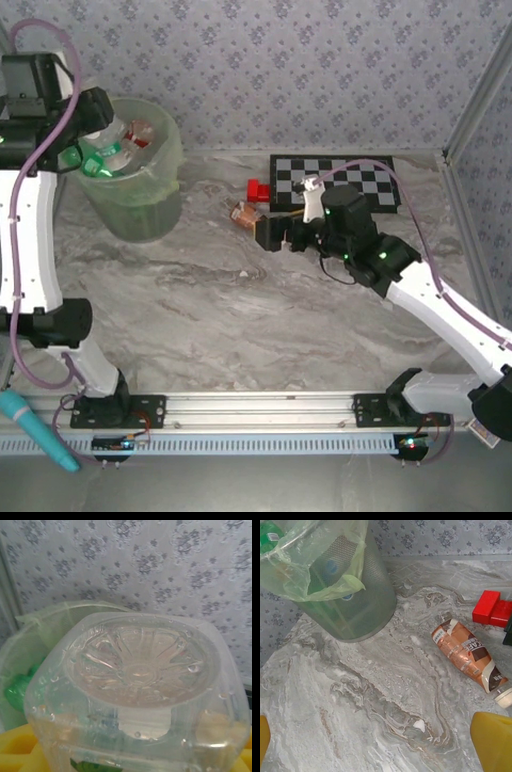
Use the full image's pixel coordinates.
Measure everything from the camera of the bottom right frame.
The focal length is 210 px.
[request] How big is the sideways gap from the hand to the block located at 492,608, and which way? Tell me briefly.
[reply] Close to 23.2 centimeters right.
